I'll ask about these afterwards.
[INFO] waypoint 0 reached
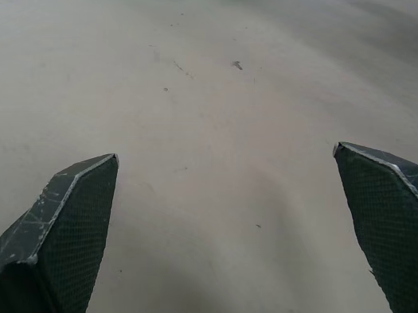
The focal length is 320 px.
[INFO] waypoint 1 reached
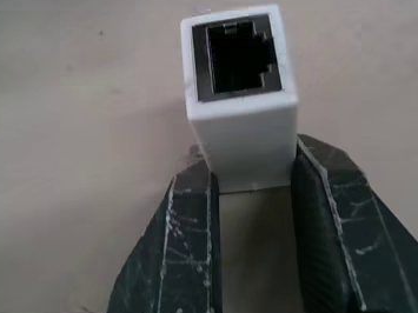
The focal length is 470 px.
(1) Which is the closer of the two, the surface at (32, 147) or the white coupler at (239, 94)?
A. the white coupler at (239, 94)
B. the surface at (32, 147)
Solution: A. the white coupler at (239, 94)
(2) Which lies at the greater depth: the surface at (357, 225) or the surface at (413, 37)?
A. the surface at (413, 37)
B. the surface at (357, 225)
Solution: A. the surface at (413, 37)
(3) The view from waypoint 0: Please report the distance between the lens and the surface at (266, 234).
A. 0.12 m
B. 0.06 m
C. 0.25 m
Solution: A. 0.12 m
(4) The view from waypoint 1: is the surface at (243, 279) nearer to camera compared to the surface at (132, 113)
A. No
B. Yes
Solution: B. Yes
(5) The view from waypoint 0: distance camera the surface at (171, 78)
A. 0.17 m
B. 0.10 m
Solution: A. 0.17 m
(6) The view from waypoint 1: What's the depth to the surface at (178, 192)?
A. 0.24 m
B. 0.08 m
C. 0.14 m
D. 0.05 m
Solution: B. 0.08 m
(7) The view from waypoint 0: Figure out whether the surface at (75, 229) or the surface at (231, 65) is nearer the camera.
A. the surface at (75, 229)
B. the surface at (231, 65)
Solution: A. the surface at (75, 229)
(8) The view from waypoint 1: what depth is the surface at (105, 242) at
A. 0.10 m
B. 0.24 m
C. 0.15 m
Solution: A. 0.10 m
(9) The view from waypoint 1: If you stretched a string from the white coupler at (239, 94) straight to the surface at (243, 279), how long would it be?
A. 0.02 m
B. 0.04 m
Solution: B. 0.04 m
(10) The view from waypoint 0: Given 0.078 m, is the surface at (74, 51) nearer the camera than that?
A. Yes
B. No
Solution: B. No
